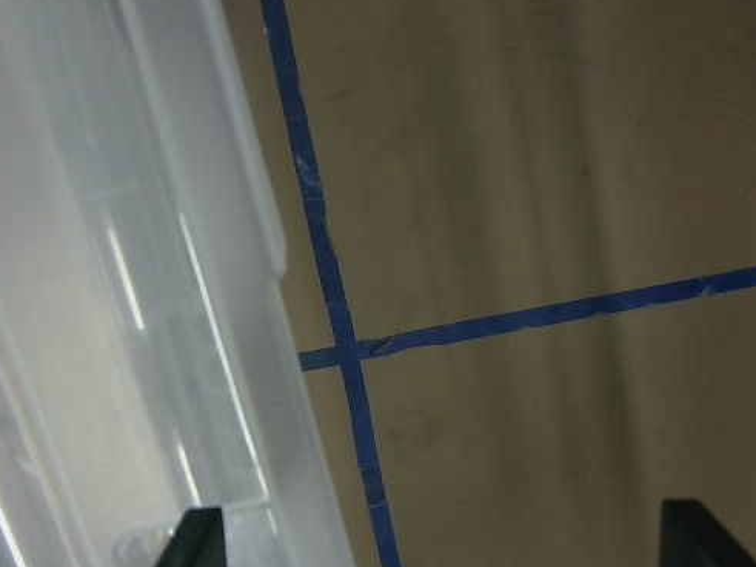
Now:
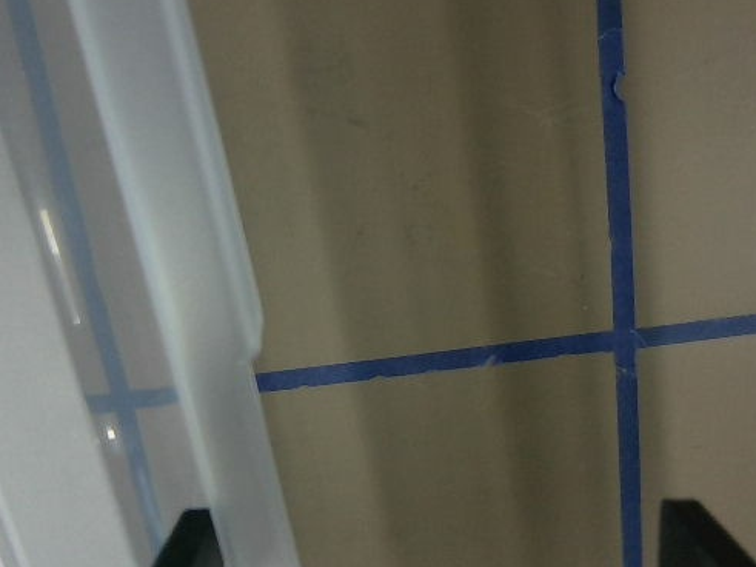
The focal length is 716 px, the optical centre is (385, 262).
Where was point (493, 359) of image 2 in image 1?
[708, 290]
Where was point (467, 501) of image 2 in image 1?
[679, 434]
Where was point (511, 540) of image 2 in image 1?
[721, 470]
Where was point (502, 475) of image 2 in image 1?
[714, 405]
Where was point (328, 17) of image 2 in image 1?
out of view
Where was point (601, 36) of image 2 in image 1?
out of view
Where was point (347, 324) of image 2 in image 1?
[569, 263]
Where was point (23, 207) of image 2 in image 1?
[262, 163]
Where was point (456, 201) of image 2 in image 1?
[677, 135]
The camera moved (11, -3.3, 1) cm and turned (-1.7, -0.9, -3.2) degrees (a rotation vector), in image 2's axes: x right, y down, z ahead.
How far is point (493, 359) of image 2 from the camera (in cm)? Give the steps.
In image 1: (708, 290)
Lens distortion: small
Corrected for the turn = (708, 290) rotated by (1.7, 0.9, 3.2) degrees = (720, 287)
Shift in x = 720 - 493 = 227 px
Pixels from centre = 720 - 385 = 335 px
Depth = (focal length × move right - pixels from centre × move ahead) / shift = (716 × 11 - 335 × 1) / 227 = (7876 - 335) / 227 = 7541 / 227 = 33.2 cm
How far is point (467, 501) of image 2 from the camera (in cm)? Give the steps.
In image 1: (679, 434)
Lens distortion: small
Corrected for the turn = (679, 434) rotated by (1.7, 0.9, 3.2) degrees = (681, 429)
Shift in x = 681 - 467 = 214 px
Pixels from centre = 681 - 385 = 296 px
Depth = (focal length × move right - pixels from centre × move ahead) / shift = (716 × 11 - 296 × 1) / 214 = (7876 - 296) / 214 = 7580 / 214 = 35.4 cm
